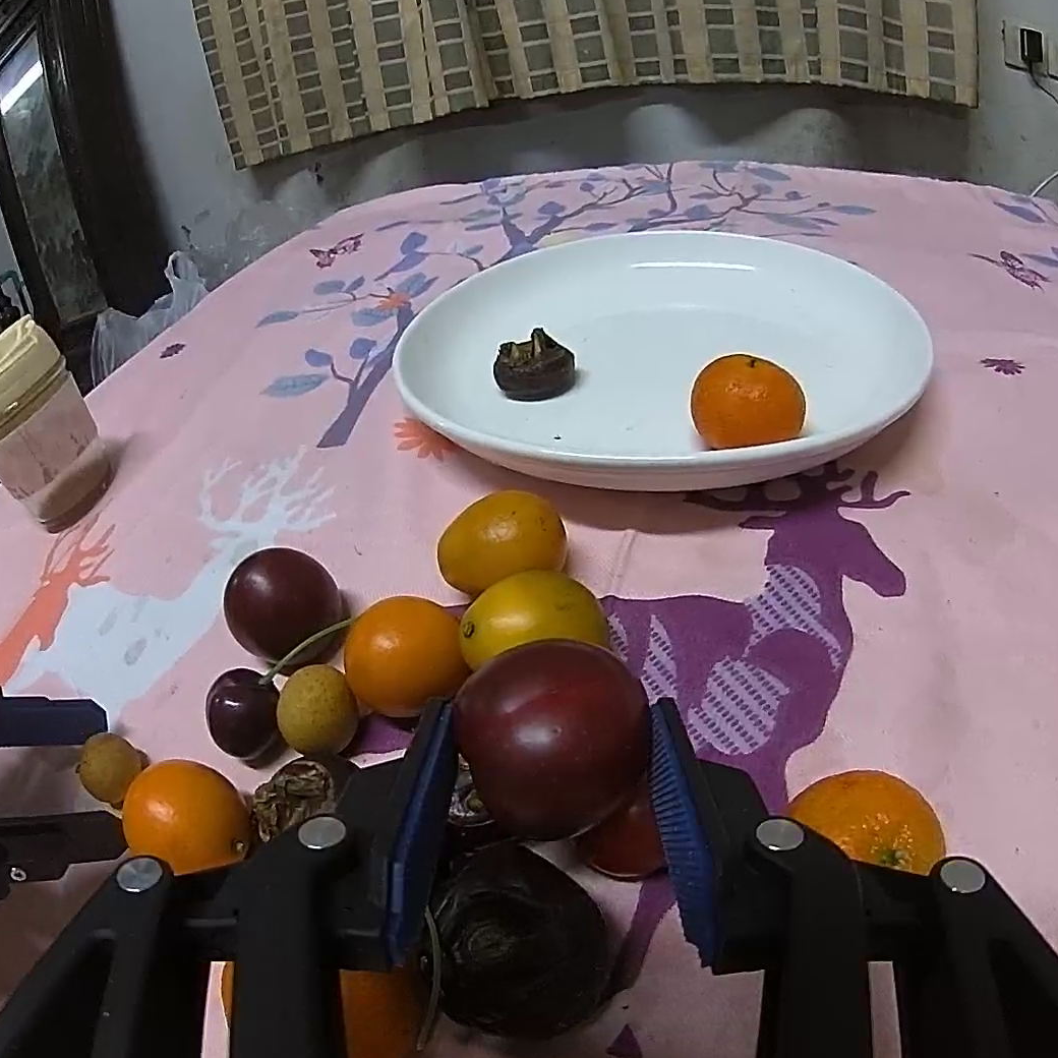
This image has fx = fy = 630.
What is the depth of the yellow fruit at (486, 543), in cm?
19.9
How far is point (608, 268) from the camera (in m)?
0.363
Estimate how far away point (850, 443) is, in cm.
19.4
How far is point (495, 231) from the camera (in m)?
0.482
